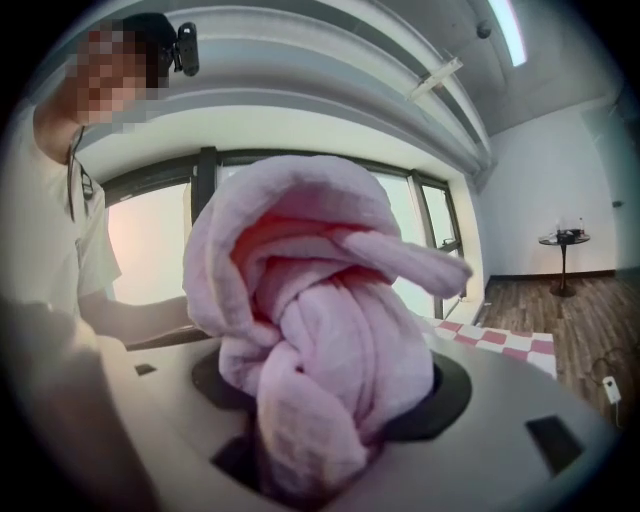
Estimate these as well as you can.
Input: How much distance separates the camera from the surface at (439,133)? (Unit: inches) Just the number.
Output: 38.7
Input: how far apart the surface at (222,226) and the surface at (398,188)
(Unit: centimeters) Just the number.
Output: 153.1
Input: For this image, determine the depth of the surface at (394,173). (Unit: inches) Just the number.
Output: 47.2
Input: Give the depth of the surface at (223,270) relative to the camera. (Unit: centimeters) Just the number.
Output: 7.2
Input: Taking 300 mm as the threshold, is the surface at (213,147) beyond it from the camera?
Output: yes
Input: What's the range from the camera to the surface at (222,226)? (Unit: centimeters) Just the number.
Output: 7.0
